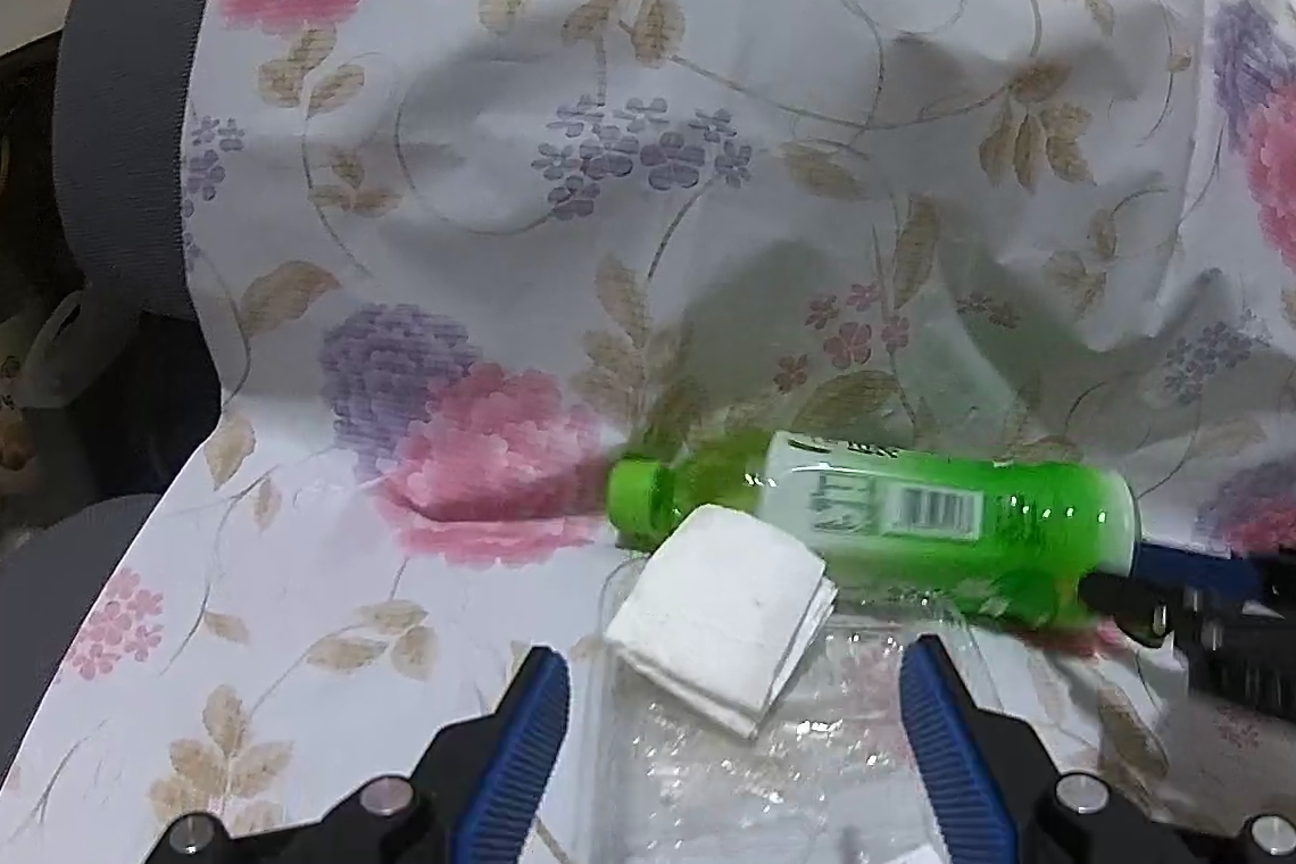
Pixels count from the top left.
Query: If the white tissue @ 723,613 is struck on the side facing toward the green bottle @ 1002,536, which way does it get knocked from the camera's view, left or right?
Result: Left.
Query: If a detector's box for the white tissue @ 723,613 landed squarely on the green bottle @ 1002,536, is the box displaced to the left or right of where it belongs?
Result: Right.
